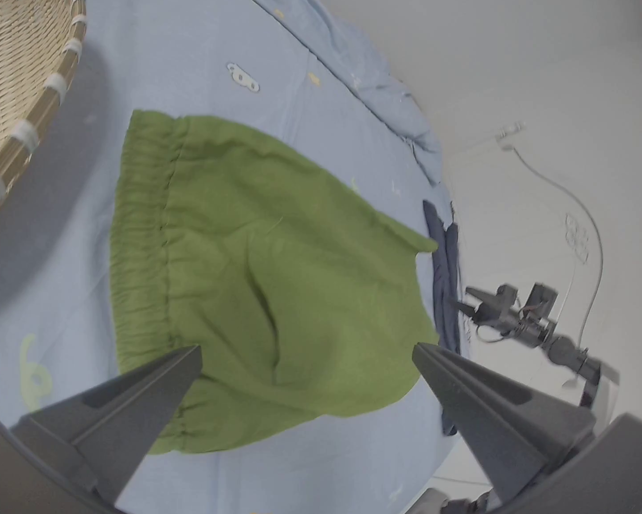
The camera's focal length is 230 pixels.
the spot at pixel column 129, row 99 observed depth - 12.5 cm
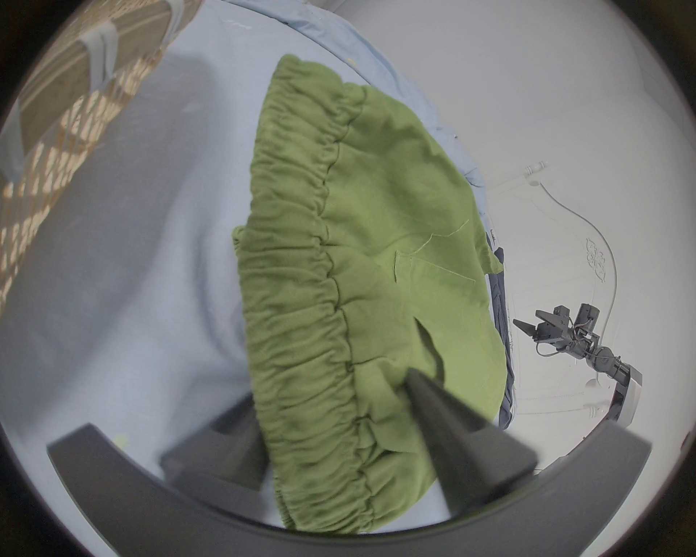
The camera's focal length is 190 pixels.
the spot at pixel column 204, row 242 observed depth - 6.8 cm
